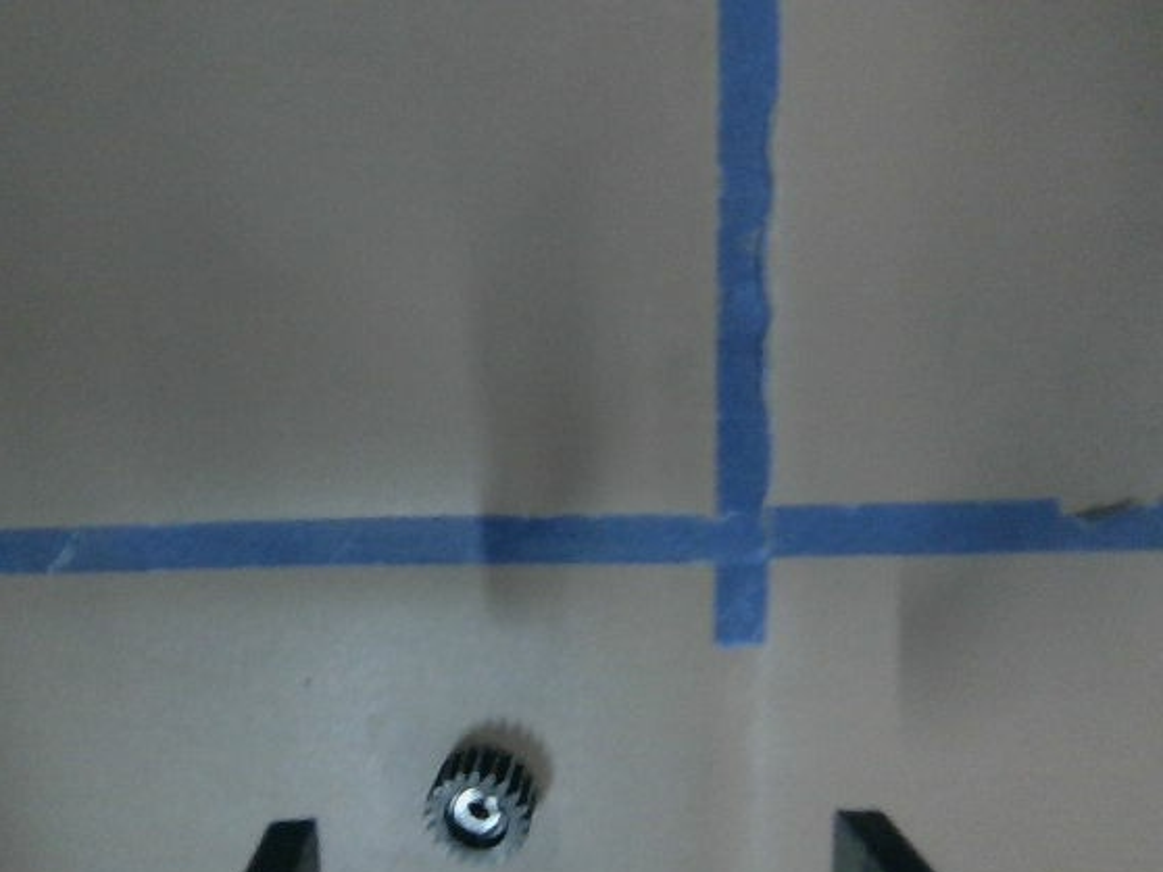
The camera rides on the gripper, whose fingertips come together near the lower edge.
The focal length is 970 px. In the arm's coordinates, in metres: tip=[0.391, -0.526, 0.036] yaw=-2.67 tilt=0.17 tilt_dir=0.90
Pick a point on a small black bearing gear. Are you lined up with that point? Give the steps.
Small black bearing gear: at (484, 797)
Going straight down, the gripper lands at: (588, 747)
Gap right in the image: about -0.021 m
Gap up in the image: about -0.010 m
Image right, in the arm's axes = (cos(yaw), sin(yaw)) = (cos(-2.67), sin(-2.67)) = (-0.891, -0.454)
Image up, in the arm's axes = (-sin(yaw), cos(yaw)) = (0.454, -0.891)
Move = gap right * image right + gap up * image up = -0.021 * (-0.891, -0.454) + (-0.010) * (0.454, -0.891) = (0.014, 0.018) m
Target = tip + move = (0.391, -0.526) + (0.014, 0.018) = (0.405, -0.508) m
Distance to move = sqrt(0.014^2 + 0.018^2) = 0.023 m
Lined up (within 0.02 m)? 0.023 >= 0.02, so no
